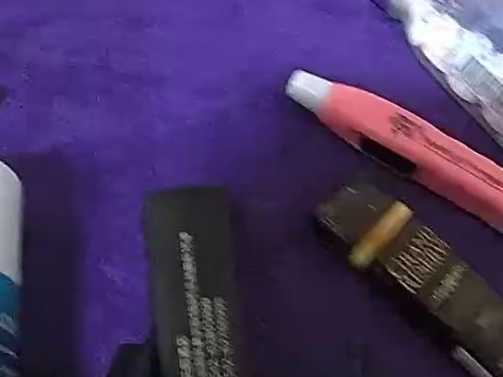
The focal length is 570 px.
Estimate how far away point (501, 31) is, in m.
0.159
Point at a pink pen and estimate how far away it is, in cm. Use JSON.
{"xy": [425, 154], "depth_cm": 15.2}
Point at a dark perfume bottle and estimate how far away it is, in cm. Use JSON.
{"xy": [444, 297], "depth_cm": 13.4}
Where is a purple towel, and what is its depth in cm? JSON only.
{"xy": [121, 20], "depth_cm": 17.3}
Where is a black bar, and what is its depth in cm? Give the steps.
Location: (209, 361)
Endpoints: (159, 367), (244, 355)
Apparent size = √((244 − 159)² + (367 − 355)²) = 86 px
Physical size ≈ 1.8 cm
Distance from the camera = focal length × physical size ÷ apparent size = 570 × 1.8 ÷ 86 = 11.9 cm
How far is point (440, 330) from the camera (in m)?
0.133
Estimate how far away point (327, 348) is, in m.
0.135
